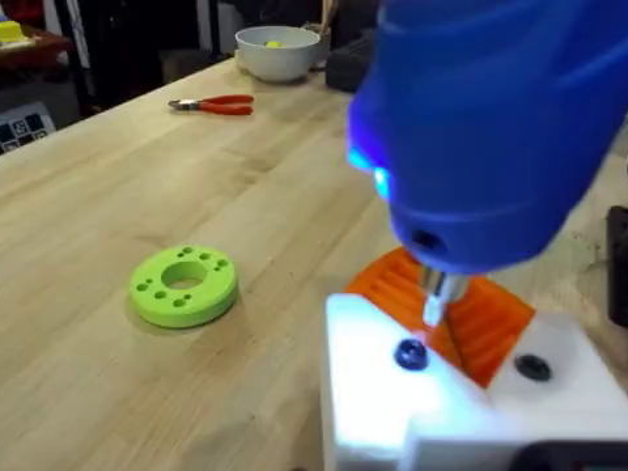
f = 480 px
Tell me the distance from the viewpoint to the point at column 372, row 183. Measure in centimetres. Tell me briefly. Depth: 58.1 centimeters.
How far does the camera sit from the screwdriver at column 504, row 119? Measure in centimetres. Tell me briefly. Close to 9.1 centimeters.
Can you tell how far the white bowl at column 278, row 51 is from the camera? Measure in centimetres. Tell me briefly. Close to 80.0 centimeters.
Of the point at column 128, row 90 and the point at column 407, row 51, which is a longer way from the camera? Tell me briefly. the point at column 128, row 90
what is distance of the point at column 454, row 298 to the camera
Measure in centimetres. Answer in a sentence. Its depth is about 11.5 centimeters.
